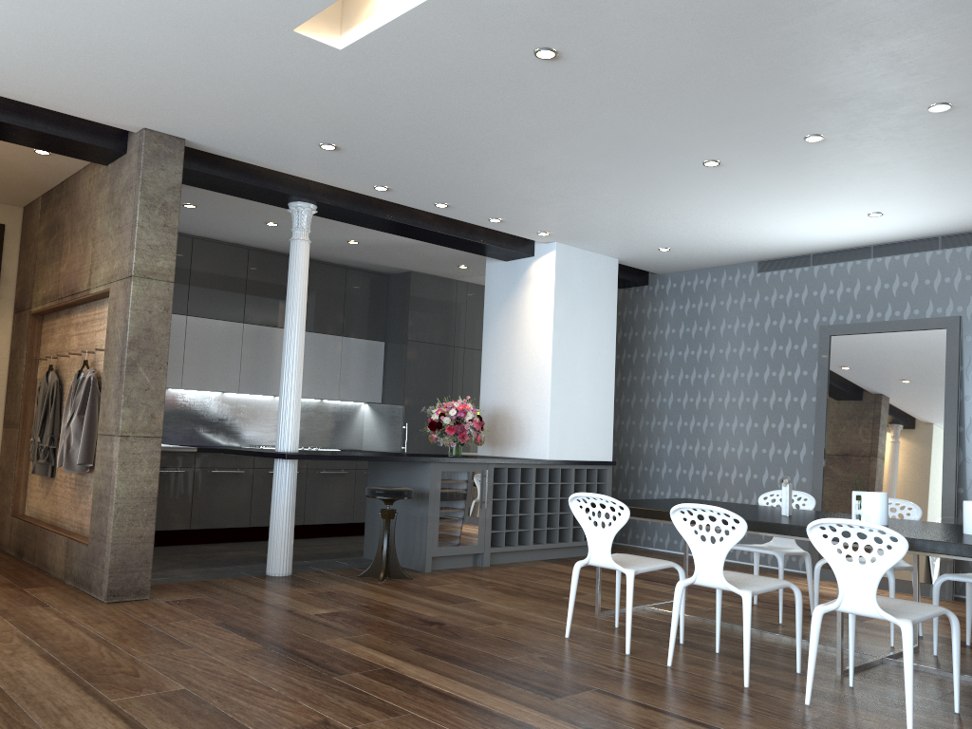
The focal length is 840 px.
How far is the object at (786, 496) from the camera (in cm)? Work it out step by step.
Edge pixels: (786, 476), (787, 516)
Actual span ≈ 23.9 cm
Span in the image = √((787 - 786)² + (516 - 476)²) = 40 px
Distance from the camera = focal length × actual span / span in the image = 840 × 23.9 / 40 = 501.9 cm
